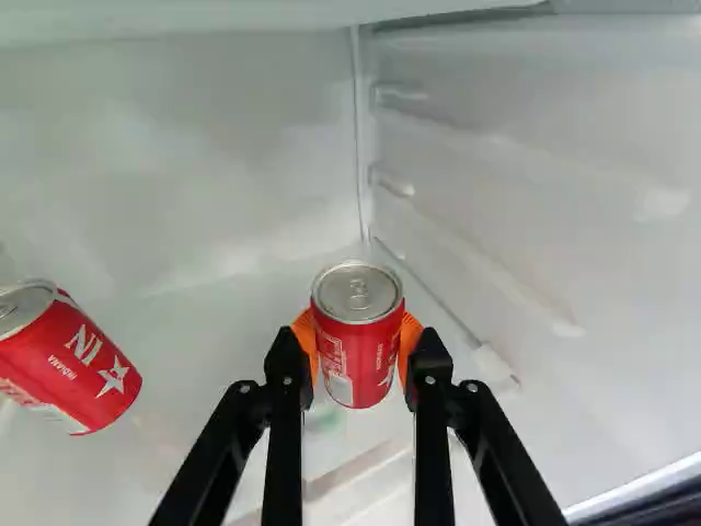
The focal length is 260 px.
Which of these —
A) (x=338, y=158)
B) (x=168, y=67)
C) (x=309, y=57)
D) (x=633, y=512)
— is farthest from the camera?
(x=338, y=158)

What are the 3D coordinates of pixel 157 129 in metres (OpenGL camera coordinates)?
(-0.189, 0.135, -0.238)

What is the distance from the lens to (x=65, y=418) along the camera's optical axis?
0.164m

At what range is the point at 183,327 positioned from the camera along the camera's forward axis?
0.901ft

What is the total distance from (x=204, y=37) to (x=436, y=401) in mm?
327

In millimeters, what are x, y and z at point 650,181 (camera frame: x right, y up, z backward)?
(129, 42, -112)

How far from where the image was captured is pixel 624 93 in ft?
0.363

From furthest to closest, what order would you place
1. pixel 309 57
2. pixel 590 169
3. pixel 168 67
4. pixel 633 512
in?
pixel 309 57 → pixel 168 67 → pixel 633 512 → pixel 590 169

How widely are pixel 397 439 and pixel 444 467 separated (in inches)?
4.37

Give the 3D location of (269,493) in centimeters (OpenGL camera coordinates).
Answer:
(-2.9, -7.0, -8.2)

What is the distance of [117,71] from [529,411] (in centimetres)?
44.1

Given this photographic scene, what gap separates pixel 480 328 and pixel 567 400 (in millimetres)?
79

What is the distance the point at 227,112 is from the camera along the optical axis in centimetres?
25.3

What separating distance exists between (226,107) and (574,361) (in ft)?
1.172

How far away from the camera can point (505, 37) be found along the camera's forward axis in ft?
0.485

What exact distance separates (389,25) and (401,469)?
0.361 metres

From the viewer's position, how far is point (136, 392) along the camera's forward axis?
198 millimetres

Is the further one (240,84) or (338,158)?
(338,158)

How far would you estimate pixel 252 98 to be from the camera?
25.6cm

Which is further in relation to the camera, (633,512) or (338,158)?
(338,158)

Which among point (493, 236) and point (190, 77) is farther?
point (190, 77)

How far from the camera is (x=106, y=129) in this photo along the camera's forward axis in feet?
0.733

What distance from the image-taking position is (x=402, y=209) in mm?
300
